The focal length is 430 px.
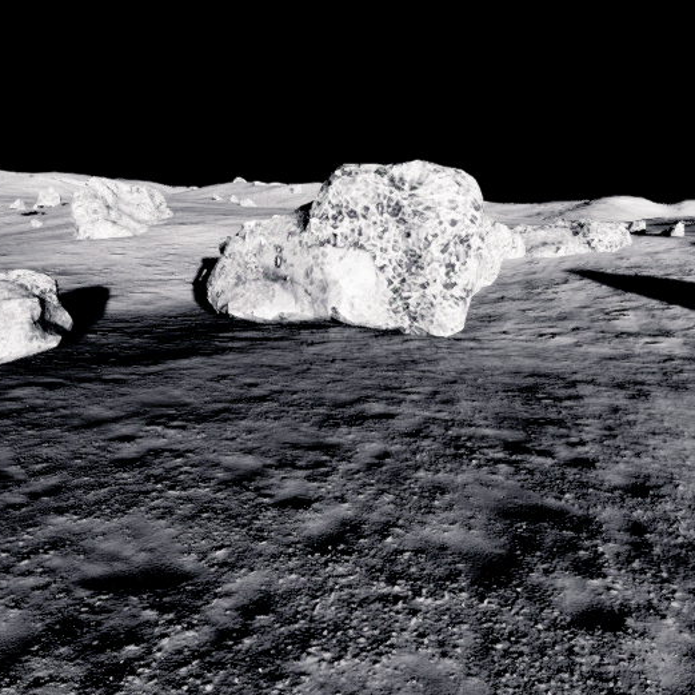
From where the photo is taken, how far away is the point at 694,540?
6882 millimetres

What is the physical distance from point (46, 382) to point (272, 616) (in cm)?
1035

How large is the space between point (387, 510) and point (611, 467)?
16.2 ft

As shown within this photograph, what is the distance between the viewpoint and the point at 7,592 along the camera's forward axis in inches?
189

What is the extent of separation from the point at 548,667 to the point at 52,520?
642 cm

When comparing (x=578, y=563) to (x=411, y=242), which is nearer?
(x=578, y=563)

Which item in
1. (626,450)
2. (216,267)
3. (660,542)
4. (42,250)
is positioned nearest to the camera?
(660,542)

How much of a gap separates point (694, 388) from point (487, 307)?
39.1ft

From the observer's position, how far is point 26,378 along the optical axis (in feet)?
38.7

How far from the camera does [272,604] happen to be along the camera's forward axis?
5.03m

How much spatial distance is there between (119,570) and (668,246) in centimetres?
4526

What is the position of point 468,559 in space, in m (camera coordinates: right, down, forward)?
(1.61, 2.83, 6.06)

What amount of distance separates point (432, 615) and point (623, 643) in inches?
79.7

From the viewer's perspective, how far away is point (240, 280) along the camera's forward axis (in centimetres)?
2112

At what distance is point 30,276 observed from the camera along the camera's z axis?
49.6 feet

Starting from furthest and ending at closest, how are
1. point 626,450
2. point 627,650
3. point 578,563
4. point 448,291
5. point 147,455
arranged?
point 448,291, point 626,450, point 147,455, point 578,563, point 627,650

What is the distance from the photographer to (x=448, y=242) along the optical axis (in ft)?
55.6

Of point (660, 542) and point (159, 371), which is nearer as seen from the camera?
point (660, 542)

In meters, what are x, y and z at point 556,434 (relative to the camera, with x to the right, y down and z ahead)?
(4.74, 1.93, 10.20)

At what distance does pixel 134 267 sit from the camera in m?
39.7

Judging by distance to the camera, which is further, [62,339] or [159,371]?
[62,339]

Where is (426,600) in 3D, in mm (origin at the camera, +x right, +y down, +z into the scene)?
(911, 2973, 5321)

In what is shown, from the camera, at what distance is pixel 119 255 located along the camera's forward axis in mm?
43263
